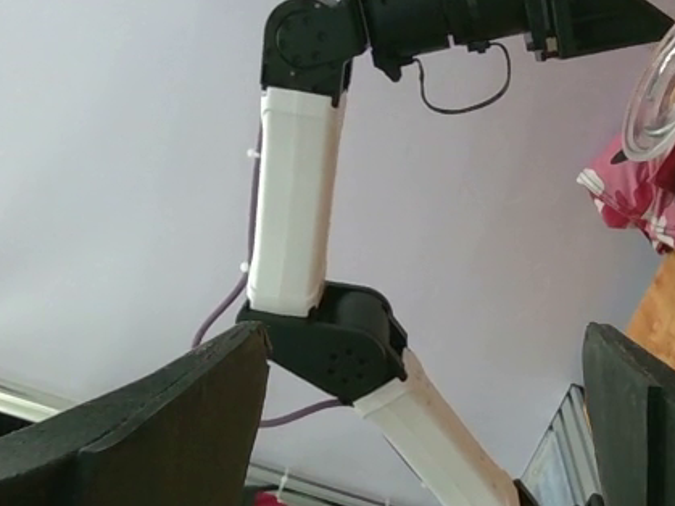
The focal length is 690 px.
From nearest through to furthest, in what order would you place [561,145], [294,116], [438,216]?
[294,116] → [561,145] → [438,216]

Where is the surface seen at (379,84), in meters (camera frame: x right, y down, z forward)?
(0.052, -0.201, 0.827)

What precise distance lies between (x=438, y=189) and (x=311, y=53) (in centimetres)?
41.2

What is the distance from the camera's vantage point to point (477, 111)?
821 millimetres

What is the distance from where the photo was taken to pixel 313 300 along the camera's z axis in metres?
0.559

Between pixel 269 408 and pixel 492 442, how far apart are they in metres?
0.323

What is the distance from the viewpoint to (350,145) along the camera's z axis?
2.823 ft

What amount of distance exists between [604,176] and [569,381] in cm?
31.9

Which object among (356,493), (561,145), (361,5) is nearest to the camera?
(361,5)

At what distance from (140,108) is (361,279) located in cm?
34.2

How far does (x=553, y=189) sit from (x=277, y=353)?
44.9 centimetres

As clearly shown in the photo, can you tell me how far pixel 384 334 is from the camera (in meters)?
0.579

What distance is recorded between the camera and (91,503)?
8.1cm

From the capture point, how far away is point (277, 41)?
1.589 feet

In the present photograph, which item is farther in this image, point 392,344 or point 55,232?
point 55,232

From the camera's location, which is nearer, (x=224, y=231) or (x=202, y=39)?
(x=202, y=39)

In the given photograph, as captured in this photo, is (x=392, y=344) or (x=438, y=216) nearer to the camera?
(x=392, y=344)

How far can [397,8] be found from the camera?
0.471 m

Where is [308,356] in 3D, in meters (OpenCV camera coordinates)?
(-0.021, 0.083, 0.566)

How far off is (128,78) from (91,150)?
0.350 feet

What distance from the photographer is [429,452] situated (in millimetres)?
607

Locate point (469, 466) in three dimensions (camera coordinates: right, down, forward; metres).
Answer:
(0.119, 0.191, 0.611)

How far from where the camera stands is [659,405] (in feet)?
0.294
